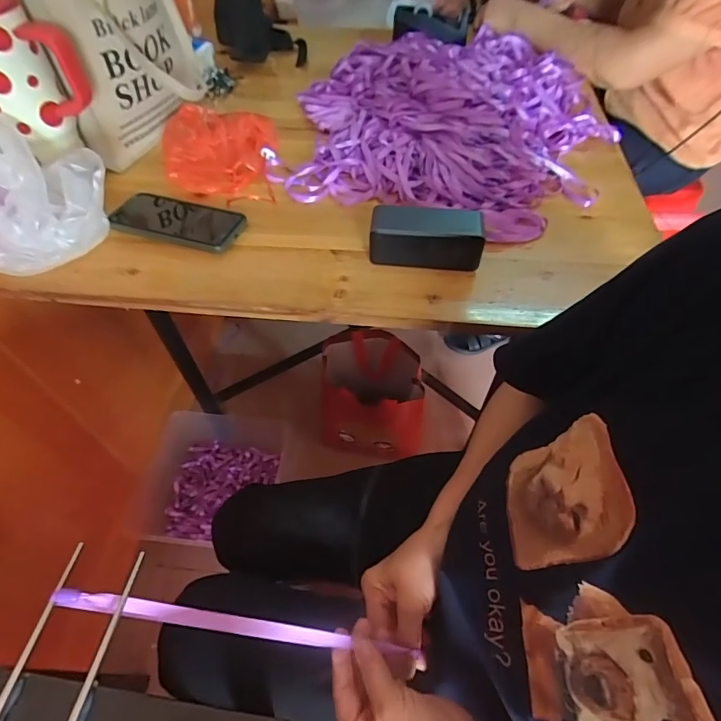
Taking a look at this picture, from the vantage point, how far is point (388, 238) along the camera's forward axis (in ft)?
1.663

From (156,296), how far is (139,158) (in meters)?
0.300

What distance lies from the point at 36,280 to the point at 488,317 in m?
0.530

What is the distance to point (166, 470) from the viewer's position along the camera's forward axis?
107.8cm

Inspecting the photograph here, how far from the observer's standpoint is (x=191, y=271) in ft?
1.781

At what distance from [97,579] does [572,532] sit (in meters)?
0.918

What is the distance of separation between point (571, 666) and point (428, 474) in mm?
332

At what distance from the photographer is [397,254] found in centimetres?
52.3

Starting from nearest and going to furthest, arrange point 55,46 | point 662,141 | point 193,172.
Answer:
point 55,46
point 193,172
point 662,141

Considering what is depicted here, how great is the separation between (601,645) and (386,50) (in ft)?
2.825

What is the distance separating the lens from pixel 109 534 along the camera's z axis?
0.911 m

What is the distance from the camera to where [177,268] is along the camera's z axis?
0.546 m

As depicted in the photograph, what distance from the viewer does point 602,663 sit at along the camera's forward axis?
0.244 m

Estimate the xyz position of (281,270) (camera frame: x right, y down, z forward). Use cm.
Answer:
(-9.6, -11.1, 54.3)

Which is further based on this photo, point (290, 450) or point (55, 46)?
point (290, 450)

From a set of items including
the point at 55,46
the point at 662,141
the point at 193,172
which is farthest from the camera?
the point at 662,141

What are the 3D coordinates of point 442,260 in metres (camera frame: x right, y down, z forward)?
(0.097, -0.119, 0.527)

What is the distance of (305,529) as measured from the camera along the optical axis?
573 mm

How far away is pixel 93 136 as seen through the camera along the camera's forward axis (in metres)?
0.637

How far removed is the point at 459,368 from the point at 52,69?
3.893 feet

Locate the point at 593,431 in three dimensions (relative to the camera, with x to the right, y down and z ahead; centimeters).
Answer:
(14.7, 4.5, 28.0)

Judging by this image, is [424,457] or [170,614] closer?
[170,614]

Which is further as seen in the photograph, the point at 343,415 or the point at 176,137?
the point at 343,415
